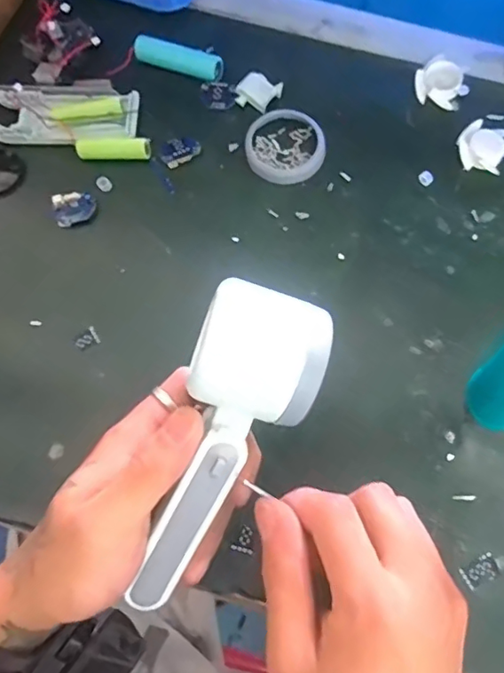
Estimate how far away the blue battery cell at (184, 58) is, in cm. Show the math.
Opposite edges: (133, 45), (223, 72)
Real size: about 7.2 cm
Size in the image = sqrt((223 - 133)^2 + (72 - 45)^2) = 94 px
Focal length: about 540 px
Depth = focal length * real size / size in the image = 540 * 7.2 / 94 = 41.4 cm
